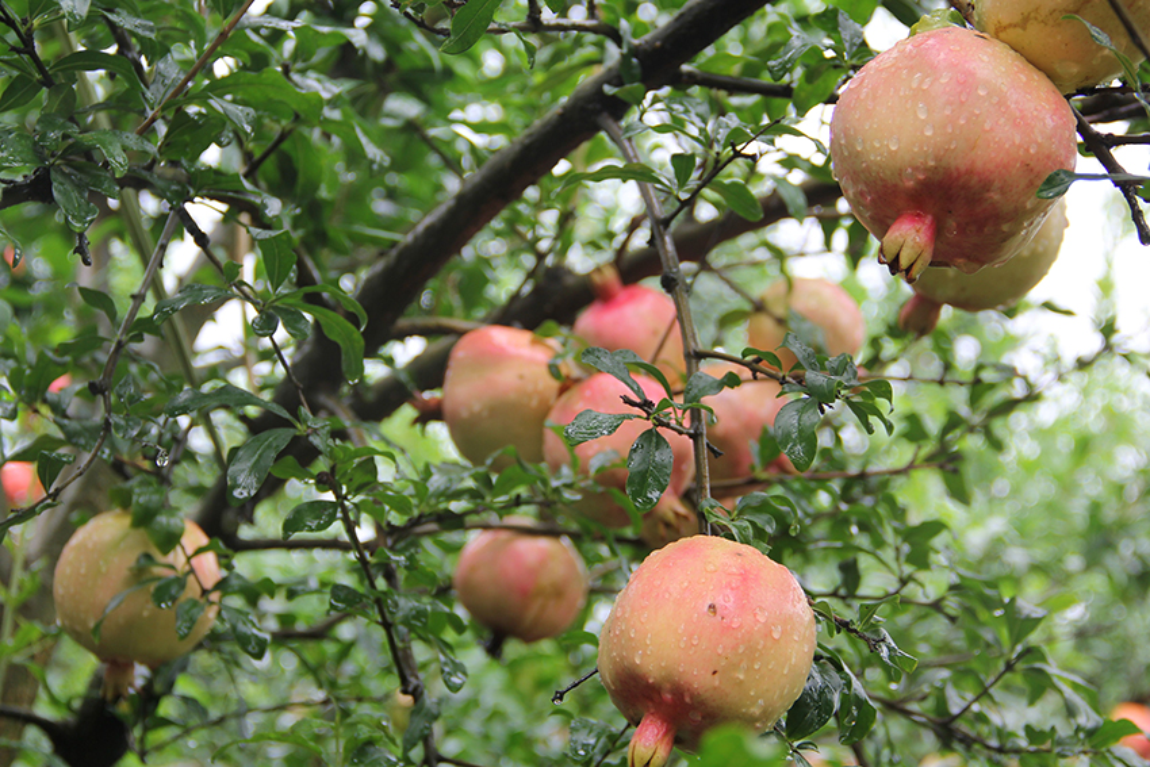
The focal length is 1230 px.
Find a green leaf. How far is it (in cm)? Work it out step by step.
Location: (221, 401)
Edge pixels: (171, 401), (294, 418)
Size in pixels = √((294 − 171)² + (418 − 401)²) = 124 px
True size ≈ 5.6 cm
Distance = focal length × true size / size in pixels = 1230 × 5.6 / 124 = 55.5 cm
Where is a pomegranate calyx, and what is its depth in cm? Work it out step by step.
Location: (909, 245)
Edge pixels: (899, 273), (920, 213)
Size in pixels = √((920 − 899)² + (273 − 213)²) = 64 px
True size ≈ 2.4 cm
Distance = focal length × true size / size in pixels = 1230 × 2.4 / 64 = 46.1 cm
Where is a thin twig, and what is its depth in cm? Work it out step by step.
Location: (679, 307)
Edge pixels: (610, 117), (708, 530)
Size in pixels = √((708 − 610)² + (530 − 117)²) = 424 px
True size ≈ 18.7 cm
Distance = focal length × true size / size in pixels = 1230 × 18.7 / 424 = 54.2 cm
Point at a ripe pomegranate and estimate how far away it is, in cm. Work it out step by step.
Location: (950, 149)
Edge pixels: (907, 279), (985, 35)
Size in pixels = √((985 − 907)² + (279 − 35)²) = 256 px
True size ≈ 9.4 cm
Distance = focal length × true size / size in pixels = 1230 × 9.4 / 256 = 45.2 cm
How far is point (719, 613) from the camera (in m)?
0.43
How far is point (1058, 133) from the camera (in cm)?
44.7
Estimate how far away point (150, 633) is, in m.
0.66
